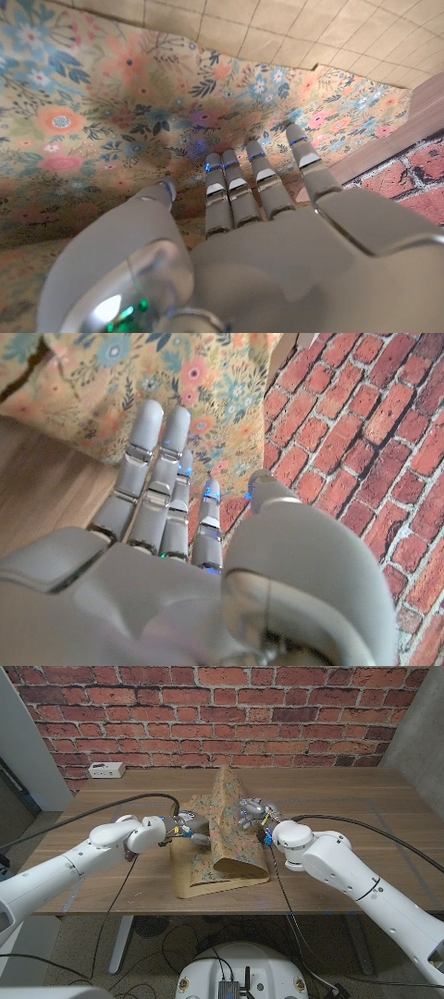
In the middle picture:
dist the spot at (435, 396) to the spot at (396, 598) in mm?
approximately 516 mm
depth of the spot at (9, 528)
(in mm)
approximately 164 mm
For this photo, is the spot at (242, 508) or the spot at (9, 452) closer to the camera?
the spot at (9, 452)
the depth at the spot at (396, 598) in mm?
approximately 557 mm
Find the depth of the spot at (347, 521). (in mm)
approximately 594 mm
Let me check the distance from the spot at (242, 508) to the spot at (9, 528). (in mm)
approximately 496 mm
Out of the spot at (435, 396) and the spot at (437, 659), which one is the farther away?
the spot at (435, 396)
